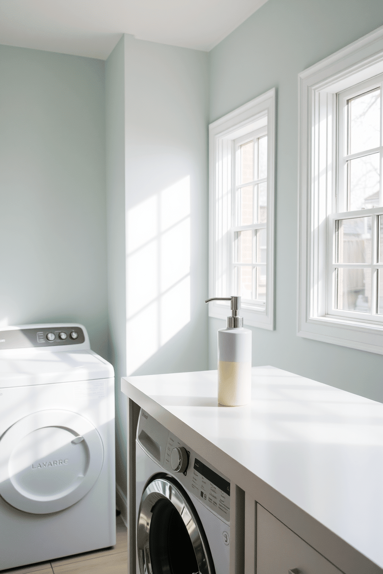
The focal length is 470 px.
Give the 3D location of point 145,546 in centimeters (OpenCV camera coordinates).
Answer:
(-14, 78, 140)

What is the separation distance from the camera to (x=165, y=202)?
2.69 meters

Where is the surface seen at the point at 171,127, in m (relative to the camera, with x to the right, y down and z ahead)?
(-0.12, -0.93, 2.71)

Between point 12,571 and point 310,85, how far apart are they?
257 centimetres

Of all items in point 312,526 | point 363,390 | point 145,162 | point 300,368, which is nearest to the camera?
point 312,526

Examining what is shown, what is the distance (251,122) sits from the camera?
2418 millimetres

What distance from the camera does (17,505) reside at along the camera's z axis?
212cm

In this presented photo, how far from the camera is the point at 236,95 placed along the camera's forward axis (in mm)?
2531

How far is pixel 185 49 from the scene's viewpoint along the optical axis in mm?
2734

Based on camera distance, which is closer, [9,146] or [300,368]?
[300,368]

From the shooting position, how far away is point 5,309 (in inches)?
107

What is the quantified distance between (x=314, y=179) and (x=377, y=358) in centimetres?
79

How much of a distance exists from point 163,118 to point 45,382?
1.59 m

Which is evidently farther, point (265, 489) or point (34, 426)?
point (34, 426)

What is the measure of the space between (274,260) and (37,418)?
4.38 ft

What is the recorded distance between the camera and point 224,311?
264cm

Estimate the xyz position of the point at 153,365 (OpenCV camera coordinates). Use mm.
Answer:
(-221, 452, 2676)

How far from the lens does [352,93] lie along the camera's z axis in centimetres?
191

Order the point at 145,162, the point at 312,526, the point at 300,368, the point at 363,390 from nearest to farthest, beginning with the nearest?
the point at 312,526 → the point at 363,390 → the point at 300,368 → the point at 145,162

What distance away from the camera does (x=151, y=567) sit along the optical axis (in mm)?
1376

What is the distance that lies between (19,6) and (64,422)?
2036 millimetres

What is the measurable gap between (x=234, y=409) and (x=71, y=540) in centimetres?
158

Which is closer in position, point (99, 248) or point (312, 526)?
point (312, 526)
